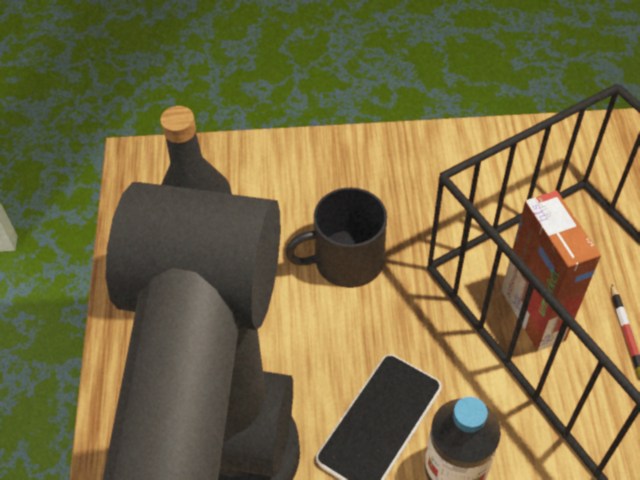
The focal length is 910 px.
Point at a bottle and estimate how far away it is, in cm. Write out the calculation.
Pixel: (462, 441)
Edge pixels: (429, 438), (499, 438)
Size in the image = 499 − 429 = 70 px
Actual size ≈ 6.6 cm
Depth = focal length × actual size / size in the image = 910 × 6.6 / 70 = 85.8 cm
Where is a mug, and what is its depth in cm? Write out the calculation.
Pixel: (346, 226)
Edge pixels: (324, 277), (367, 191)
Size in the image = √((367 − 324)² + (277 − 191)²) = 96 px
Actual size ≈ 11.3 cm
Depth = focal length × actual size / size in the image = 910 × 11.3 / 96 = 107.1 cm
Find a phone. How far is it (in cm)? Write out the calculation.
Pixel: (379, 422)
Edge pixels: (350, 405), (407, 441)
Size in the image = √((407 − 350)² + (441 − 405)²) = 67 px
Actual size ≈ 7.1 cm
Depth = focal length × actual size / size in the image = 910 × 7.1 / 67 = 96.4 cm
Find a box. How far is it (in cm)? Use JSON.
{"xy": [553, 262], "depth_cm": 91.0}
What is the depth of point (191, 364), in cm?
59.7
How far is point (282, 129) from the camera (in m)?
1.223
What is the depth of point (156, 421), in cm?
57.6
